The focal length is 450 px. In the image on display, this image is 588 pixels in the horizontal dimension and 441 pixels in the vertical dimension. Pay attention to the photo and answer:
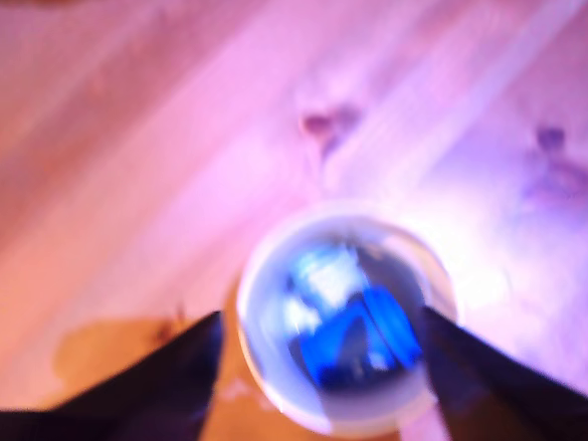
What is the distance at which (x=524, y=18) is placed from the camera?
0.26 m

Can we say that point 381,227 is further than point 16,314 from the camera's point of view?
No

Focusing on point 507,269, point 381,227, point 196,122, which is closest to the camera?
point 381,227

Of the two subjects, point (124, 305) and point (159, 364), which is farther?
point (124, 305)

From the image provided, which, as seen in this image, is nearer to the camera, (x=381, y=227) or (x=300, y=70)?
(x=381, y=227)

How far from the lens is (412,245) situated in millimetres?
169

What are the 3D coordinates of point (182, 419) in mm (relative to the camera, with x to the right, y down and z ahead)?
(-25, 45, 102)

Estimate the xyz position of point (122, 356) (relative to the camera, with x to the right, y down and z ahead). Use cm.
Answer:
(-9.1, 7.3, 24.4)

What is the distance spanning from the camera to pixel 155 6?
0.908 ft

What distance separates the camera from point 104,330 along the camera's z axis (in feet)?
0.81

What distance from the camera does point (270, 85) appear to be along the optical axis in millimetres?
264

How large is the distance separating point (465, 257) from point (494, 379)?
0.16m

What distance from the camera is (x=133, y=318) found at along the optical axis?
9.71 inches

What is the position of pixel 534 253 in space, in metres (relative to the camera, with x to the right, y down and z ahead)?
(0.127, 0.017, 0.240)

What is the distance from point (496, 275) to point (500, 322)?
2.4 centimetres

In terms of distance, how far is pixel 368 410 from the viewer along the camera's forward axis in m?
0.17

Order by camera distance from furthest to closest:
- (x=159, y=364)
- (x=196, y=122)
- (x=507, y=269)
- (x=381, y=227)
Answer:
1. (x=196, y=122)
2. (x=507, y=269)
3. (x=381, y=227)
4. (x=159, y=364)

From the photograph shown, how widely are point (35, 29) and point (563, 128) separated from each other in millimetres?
316

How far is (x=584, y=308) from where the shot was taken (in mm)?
234

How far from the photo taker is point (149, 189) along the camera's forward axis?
0.847 ft

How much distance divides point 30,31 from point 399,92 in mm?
227

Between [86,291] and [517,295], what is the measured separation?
231 mm

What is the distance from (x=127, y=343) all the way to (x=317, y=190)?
0.13 metres
